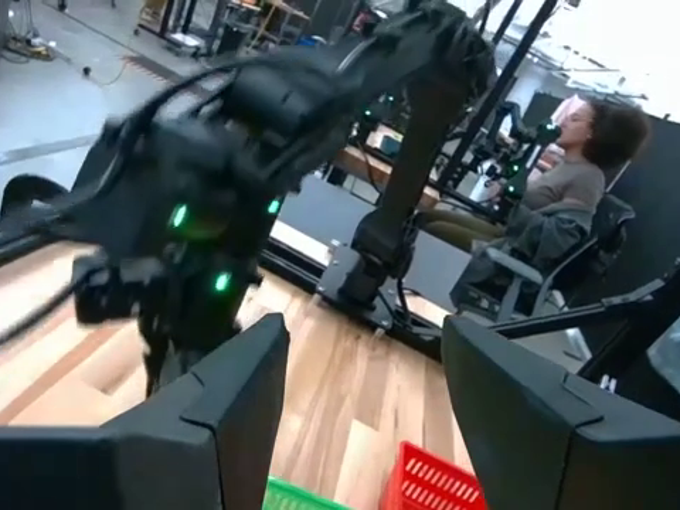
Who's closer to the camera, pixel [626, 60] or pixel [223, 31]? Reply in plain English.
Closer: pixel [626, 60]
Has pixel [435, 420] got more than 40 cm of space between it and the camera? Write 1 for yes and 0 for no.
1
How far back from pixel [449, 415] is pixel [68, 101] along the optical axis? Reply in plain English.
Approximately 260.9 cm.
